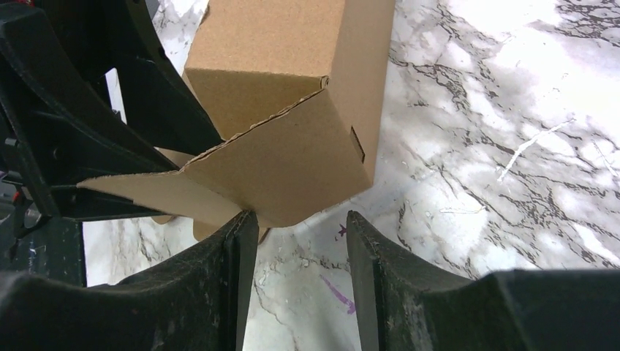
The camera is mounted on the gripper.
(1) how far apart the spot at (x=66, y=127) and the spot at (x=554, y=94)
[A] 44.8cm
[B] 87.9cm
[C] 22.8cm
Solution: C
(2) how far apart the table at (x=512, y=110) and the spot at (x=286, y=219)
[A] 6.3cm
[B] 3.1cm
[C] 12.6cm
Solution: C
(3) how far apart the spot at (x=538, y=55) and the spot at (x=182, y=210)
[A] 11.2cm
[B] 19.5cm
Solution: B
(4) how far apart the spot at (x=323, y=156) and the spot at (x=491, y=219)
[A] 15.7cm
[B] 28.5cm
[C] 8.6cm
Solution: C
